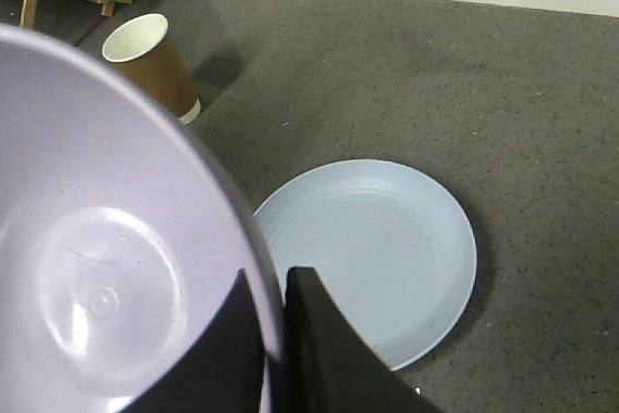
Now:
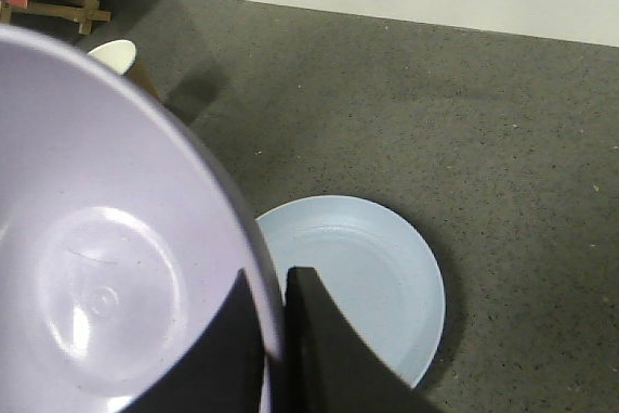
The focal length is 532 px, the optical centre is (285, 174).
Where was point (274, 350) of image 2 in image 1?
on the gripper
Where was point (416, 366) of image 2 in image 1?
[448, 316]
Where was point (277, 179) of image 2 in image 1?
[305, 148]
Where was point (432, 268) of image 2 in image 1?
[463, 226]
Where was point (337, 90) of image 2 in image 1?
[361, 64]
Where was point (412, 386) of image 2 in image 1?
[445, 333]
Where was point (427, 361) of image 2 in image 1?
[459, 311]
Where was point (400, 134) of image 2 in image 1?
[426, 104]
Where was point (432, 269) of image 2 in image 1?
[463, 227]
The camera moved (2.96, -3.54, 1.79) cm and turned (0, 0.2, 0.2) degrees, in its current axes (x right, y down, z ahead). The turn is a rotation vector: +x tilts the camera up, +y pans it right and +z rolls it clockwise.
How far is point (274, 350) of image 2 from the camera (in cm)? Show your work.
Same point in image 1: it moves with the camera, so can't triangulate
Estimated depth ≈ 9.1 cm
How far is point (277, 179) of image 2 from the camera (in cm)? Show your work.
Same point in image 1: (305, 148)
Lens distortion: small
With the camera's turn undone = (305, 148) rotated by (0, -0.2, -0.2) degrees = (303, 148)
Parallax in y = 148 - 179 = -31 px
Pixels from centre = 148 - 174 = -26 px
Depth = (focal length × move down - pixels from centre × move ahead) / parallax = (532 × (-3.54) - (-26) × 1.79) / (-31) = (-1883.28 - (-46.54)) / (-31) = -1836.74 / (-31) = 59.2 cm
